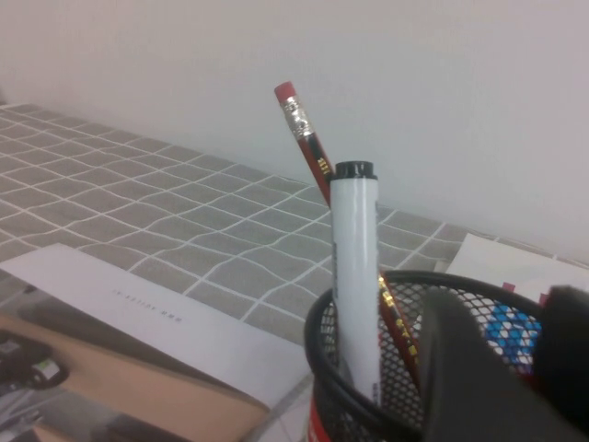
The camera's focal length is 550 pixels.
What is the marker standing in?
A black mesh cup
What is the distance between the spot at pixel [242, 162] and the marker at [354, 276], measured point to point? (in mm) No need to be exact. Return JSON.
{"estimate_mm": 483}
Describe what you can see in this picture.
A white marker with a black cap and a pencil stand in a black mesh cup. Behind them is a grey surface with a pale grid pattern and a plain light wall. A white flap or sheet and a brown, box-like item are on the left, and a blurry dark object is close to the camera on the right.
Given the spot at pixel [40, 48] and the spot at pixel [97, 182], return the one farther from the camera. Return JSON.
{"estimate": "spot at pixel [40, 48]"}
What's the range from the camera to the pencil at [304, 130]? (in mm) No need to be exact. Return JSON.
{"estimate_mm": 190}
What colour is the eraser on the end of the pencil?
The eraser is pinkish red.
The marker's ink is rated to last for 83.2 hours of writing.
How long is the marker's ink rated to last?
83.2 hours of writing
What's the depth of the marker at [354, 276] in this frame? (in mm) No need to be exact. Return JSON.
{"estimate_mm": 170}
